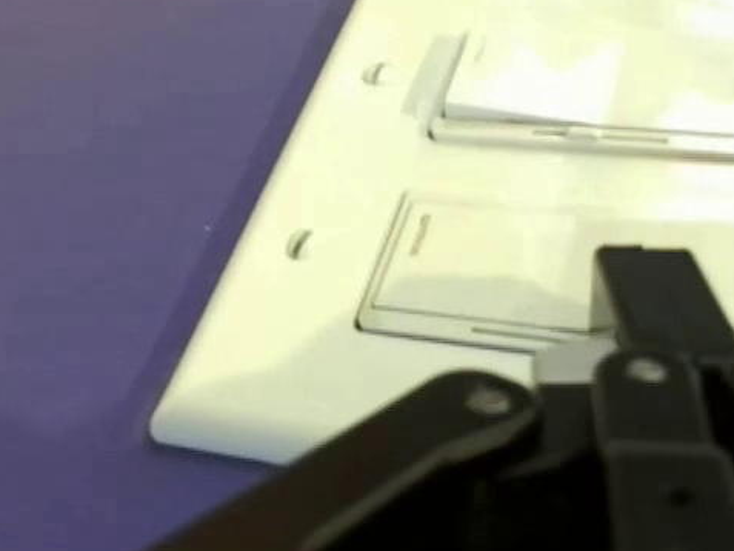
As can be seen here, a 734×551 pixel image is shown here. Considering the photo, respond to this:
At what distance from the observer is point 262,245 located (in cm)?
21.4

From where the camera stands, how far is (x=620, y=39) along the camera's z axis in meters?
0.226

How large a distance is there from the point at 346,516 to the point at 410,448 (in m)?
0.012

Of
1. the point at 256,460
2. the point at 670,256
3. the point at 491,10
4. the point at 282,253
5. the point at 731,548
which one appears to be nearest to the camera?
the point at 731,548

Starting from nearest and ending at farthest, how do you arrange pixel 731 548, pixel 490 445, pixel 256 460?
1. pixel 731 548
2. pixel 490 445
3. pixel 256 460

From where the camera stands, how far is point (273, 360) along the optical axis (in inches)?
7.75

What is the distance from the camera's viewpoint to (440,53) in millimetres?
236

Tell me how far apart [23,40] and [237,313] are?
107 mm

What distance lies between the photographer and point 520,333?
0.189m

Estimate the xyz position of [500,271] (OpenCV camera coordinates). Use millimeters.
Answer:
(24, -1, 198)

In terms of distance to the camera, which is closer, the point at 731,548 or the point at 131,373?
the point at 731,548

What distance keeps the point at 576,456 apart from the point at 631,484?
2.3 centimetres

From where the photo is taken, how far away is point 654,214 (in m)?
0.198

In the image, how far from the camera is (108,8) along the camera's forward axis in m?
0.272

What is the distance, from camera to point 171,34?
261mm

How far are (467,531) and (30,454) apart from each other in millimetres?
102

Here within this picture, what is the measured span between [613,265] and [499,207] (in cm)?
5.1

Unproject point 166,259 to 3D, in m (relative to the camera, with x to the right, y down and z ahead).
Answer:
(-0.038, -0.003, 0.220)

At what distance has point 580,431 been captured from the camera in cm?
12.4

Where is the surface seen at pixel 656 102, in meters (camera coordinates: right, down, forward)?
(0.056, -0.033, 0.213)

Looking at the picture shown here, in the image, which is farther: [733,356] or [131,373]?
[131,373]

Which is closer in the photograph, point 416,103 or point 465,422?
point 465,422

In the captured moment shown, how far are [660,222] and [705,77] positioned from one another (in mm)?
37
